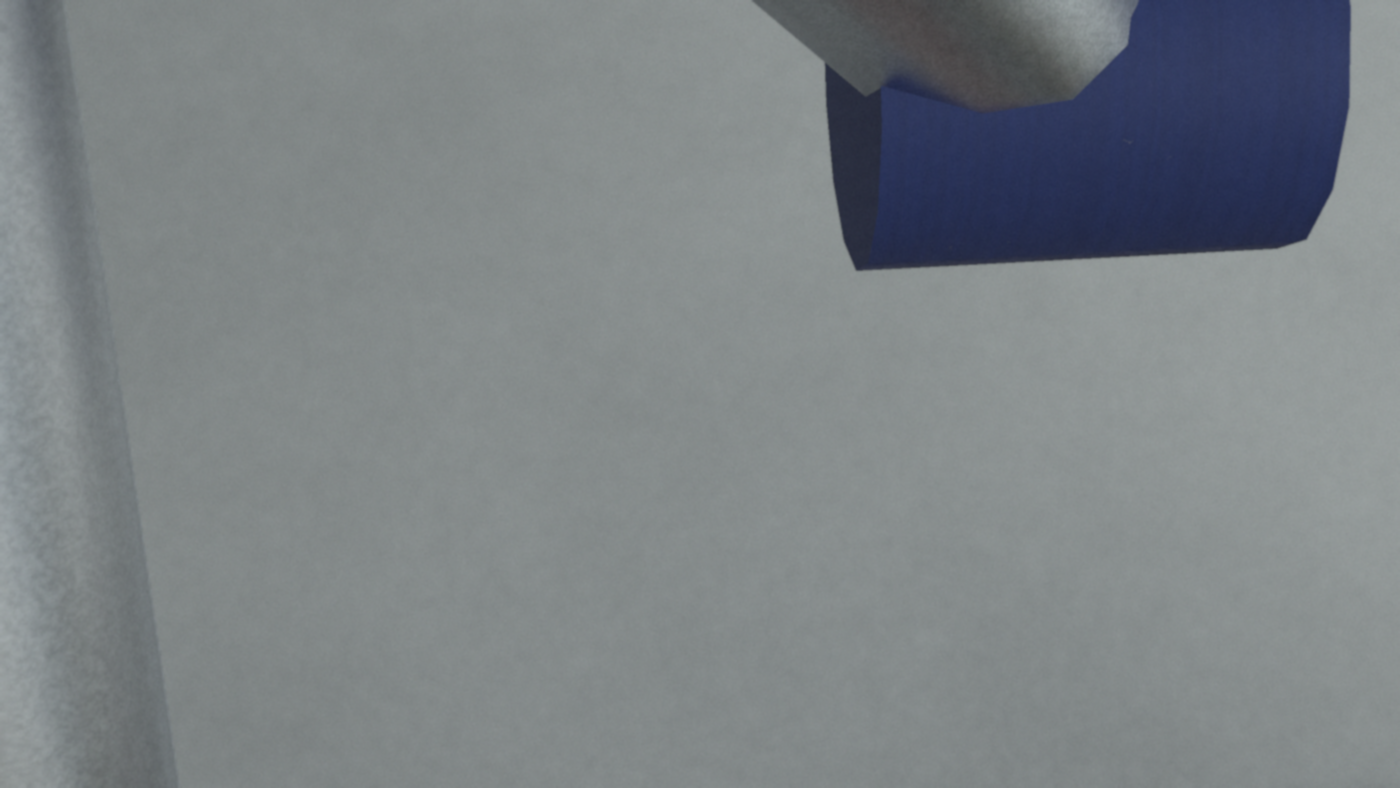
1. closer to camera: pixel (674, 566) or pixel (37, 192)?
Pixel (37, 192)
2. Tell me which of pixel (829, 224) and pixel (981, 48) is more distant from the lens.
Pixel (829, 224)
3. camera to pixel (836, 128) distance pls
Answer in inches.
13.3 inches
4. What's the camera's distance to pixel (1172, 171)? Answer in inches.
11.8 inches
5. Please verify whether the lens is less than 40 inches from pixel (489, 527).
Yes
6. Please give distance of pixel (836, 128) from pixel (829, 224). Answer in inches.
10.6 inches
